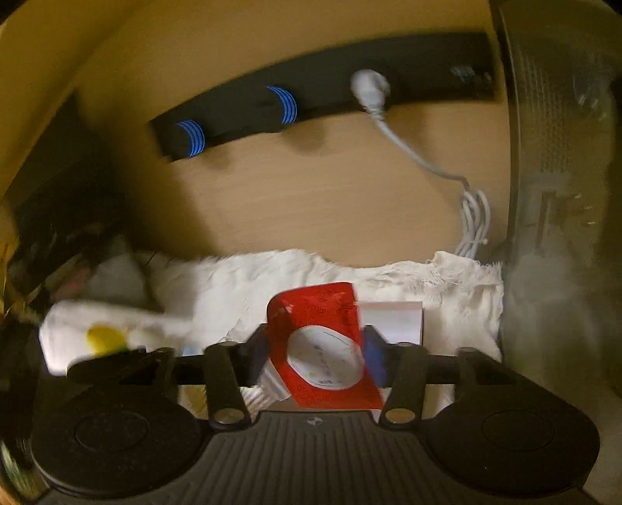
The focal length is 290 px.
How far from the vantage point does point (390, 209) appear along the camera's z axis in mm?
388

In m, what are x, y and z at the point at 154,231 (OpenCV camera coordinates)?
(-0.352, -0.069, 0.551)

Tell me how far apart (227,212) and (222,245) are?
0.073m

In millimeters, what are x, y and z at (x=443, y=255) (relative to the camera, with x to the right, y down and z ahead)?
(174, -10, 375)

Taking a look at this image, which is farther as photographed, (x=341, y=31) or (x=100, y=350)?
(x=100, y=350)

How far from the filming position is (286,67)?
11.64 inches

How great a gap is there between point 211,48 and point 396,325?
0.475m

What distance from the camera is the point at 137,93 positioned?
0.371 meters

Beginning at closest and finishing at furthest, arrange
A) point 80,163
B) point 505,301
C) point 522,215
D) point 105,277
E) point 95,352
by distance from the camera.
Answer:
point 522,215, point 505,301, point 80,163, point 95,352, point 105,277

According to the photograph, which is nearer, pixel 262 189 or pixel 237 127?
pixel 237 127

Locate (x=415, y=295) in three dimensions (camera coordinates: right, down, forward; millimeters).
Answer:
(140, 46, 397)

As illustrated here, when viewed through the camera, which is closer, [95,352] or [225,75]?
[225,75]

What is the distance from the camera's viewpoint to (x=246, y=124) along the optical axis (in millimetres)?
354

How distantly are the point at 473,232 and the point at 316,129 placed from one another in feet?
0.790

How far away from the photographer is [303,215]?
1.424ft

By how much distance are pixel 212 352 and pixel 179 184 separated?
467mm

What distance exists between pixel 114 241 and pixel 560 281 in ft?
2.066

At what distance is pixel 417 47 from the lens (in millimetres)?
238

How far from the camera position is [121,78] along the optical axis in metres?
0.356

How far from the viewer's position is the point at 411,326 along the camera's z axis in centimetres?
37.6

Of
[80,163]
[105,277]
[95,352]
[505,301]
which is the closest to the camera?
[505,301]

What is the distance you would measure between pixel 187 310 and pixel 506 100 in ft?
2.022

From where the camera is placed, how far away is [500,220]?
13.41 inches
